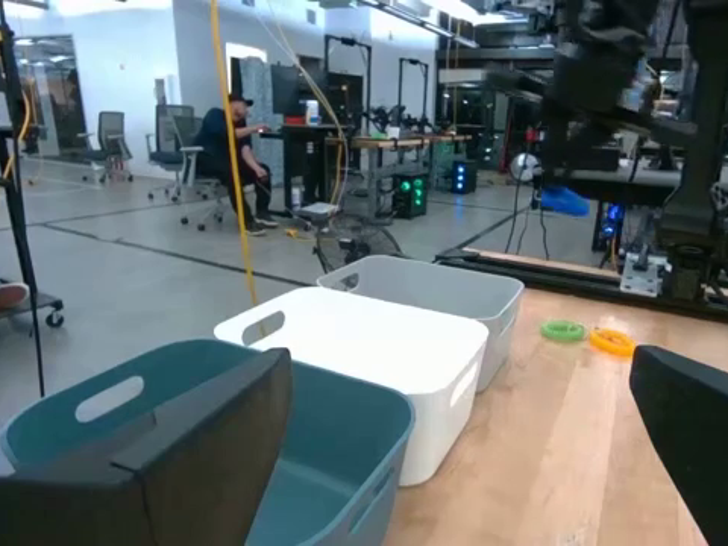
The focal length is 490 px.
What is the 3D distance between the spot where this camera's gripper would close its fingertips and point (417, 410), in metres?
0.21

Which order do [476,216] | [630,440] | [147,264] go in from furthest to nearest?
[476,216] → [147,264] → [630,440]

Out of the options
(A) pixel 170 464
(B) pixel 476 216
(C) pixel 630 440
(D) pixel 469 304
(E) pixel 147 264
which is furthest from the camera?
(B) pixel 476 216

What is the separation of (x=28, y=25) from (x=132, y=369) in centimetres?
630.5

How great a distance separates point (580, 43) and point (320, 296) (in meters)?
0.31

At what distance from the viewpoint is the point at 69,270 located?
11.317ft

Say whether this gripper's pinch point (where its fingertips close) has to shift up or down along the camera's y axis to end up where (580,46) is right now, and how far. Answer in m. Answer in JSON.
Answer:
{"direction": "up", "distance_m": 0.197}

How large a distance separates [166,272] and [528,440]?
11.108ft

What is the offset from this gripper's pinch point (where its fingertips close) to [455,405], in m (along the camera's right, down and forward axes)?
(0.046, 0.076, 0.241)

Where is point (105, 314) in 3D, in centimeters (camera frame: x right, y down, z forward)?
(-137.0, 22.4, 275.1)

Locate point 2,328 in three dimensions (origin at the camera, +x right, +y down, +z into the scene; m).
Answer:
(-1.778, 0.275, 2.591)

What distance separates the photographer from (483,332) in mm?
397

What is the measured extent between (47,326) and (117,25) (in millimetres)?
4100

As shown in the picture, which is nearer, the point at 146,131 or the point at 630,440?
the point at 630,440

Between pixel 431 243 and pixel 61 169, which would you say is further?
pixel 61 169

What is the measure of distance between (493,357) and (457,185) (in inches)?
205.83

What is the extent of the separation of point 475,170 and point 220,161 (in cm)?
271.9

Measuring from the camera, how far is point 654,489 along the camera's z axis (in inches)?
12.87

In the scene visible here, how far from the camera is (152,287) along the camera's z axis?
3143mm

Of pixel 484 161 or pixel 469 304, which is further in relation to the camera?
pixel 484 161

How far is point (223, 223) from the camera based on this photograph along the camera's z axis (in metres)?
4.80

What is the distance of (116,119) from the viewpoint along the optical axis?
5.59 m

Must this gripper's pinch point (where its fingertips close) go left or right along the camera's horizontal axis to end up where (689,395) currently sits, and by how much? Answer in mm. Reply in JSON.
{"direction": "right", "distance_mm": 36}

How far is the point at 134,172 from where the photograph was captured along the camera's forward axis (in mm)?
5767

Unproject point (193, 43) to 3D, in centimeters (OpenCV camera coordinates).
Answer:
(-186.2, -253.1, 561.3)

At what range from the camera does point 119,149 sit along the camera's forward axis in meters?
5.66

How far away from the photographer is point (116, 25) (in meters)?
5.38
